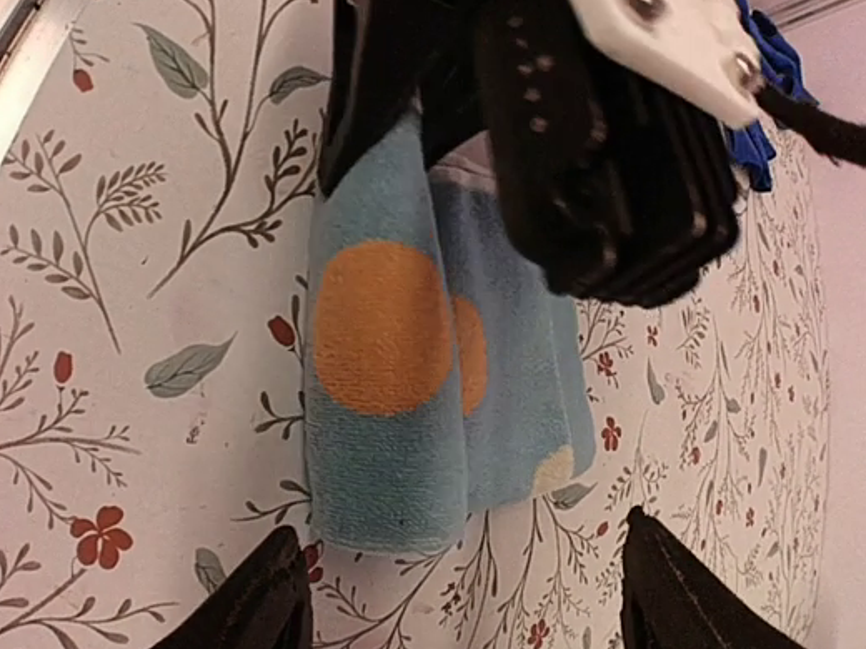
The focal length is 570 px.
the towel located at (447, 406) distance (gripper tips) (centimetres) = 5
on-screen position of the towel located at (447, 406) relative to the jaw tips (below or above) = above
